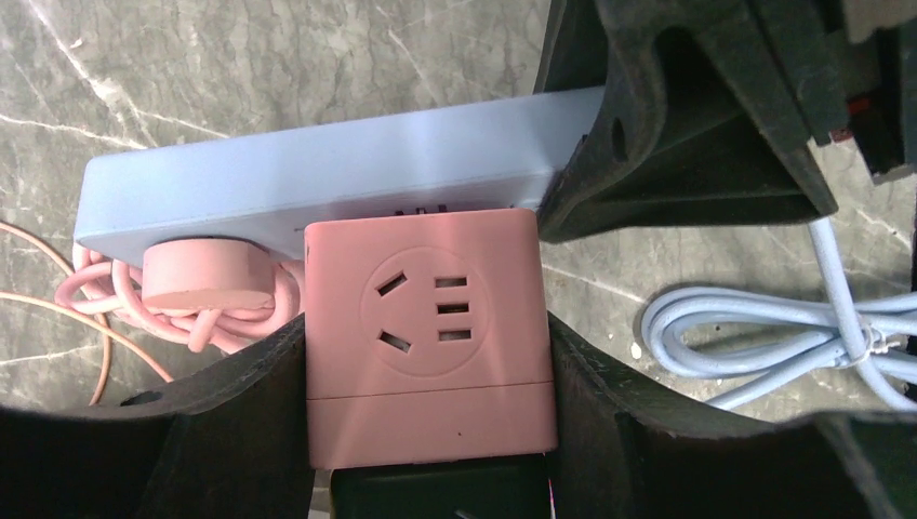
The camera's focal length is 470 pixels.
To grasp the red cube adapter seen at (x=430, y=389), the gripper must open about 5.6 centimeters.
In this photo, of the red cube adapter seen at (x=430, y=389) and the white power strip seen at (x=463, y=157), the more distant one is the white power strip.
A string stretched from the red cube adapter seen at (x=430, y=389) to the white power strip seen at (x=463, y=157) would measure 6.3 centimeters.
